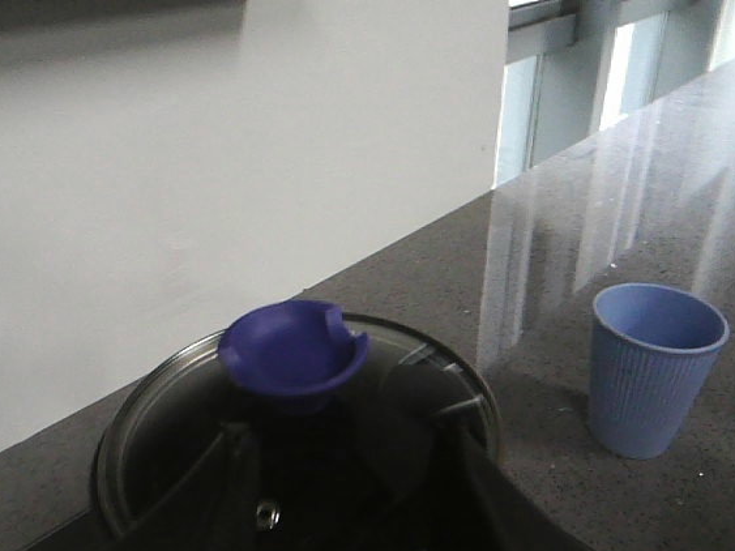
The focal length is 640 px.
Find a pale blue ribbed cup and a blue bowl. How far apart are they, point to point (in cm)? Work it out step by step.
Pale blue ribbed cup: pixel (635, 404), depth ≈ 42.3 cm
Blue bowl: pixel (289, 351), depth ≈ 26.9 cm
Difference in the image plane ≈ 21.8 cm
Depth difference = 42.3 − 26.9 = 15.4 cm
Distance = √(difference in the image plane² + depth difference²) = √(21.8² + 15.4²) = 26.7 cm
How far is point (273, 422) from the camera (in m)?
0.28
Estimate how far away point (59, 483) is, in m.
0.45
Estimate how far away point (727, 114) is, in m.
1.09
